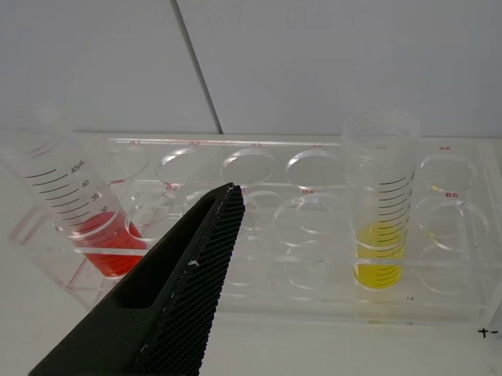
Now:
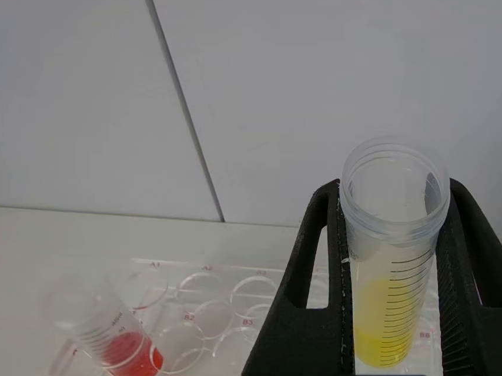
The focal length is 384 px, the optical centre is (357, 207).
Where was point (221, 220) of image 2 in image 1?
[219, 132]
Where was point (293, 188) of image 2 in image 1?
[293, 81]
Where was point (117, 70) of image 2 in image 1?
out of view
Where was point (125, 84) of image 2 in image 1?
out of view
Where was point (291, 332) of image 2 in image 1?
on the gripper
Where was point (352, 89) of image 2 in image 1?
out of view
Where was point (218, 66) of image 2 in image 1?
out of view
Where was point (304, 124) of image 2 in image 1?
out of view
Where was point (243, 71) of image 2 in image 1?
out of view
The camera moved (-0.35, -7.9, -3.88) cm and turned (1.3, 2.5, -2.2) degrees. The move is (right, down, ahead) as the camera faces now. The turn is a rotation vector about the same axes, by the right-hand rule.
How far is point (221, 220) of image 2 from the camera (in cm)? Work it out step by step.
Same point in image 1: (219, 132)
Lens distortion: small
Without the rotation = (219, 132) rotated by (-1.3, -2.5, 2.2) degrees = (203, 134)
Shift in y = 134 - 220 = -86 px
Pixels from centre = 134 - 207 = -73 px
Depth = (focal length × move down - pixels from centre × move ahead) / shift = (384 × (-7.9) - (-73) × (-3.88)) / (-86) = (-3033.6 - 283.24) / (-86) = -3316.84 / (-86) = 38.6 cm
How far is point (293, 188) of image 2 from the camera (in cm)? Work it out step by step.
Same point in image 1: (293, 81)
Lens distortion: small
Without the rotation = (293, 81) rotated by (-1.3, -2.5, 2.2) degrees = (281, 87)
Shift in y = 87 - 188 = -101 px
Pixels from centre = 87 - 207 = -120 px
Depth = (focal length × move down - pixels from centre × move ahead) / shift = (384 × (-7.9) - (-120) × (-3.88)) / (-101) = (-3033.6 - 465.6) / (-101) = -3499.2 / (-101) = 34.6 cm
